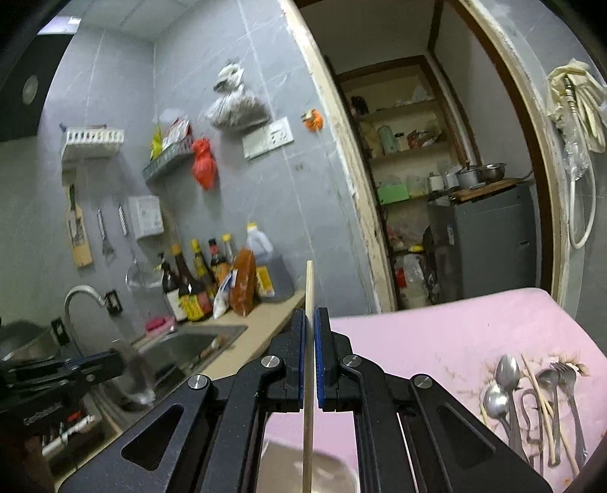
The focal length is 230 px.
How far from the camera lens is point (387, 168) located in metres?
1.790

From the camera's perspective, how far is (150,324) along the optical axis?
691mm

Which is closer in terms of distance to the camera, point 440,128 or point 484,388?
point 484,388

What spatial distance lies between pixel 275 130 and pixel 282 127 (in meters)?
0.022

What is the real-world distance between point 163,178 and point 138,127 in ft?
0.975

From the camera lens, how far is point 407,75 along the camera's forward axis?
1.449m

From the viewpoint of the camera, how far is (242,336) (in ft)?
1.761

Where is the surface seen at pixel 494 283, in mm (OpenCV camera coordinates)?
(916, 132, 849)

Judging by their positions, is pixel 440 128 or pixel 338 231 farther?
pixel 440 128

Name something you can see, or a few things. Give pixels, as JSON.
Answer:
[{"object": "pale wooden chopstick", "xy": [308, 379]}]

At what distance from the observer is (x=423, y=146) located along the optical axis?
1573 mm

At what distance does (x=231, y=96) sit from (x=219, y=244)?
53.4 centimetres

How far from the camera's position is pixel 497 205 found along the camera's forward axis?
30.17 inches

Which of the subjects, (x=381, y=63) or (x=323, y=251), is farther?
(x=381, y=63)

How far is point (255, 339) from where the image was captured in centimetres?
50.6

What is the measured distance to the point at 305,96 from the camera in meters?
0.598

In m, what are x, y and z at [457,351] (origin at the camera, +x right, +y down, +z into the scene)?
(0.229, 0.143, 0.275)

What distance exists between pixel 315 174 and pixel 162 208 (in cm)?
67.2
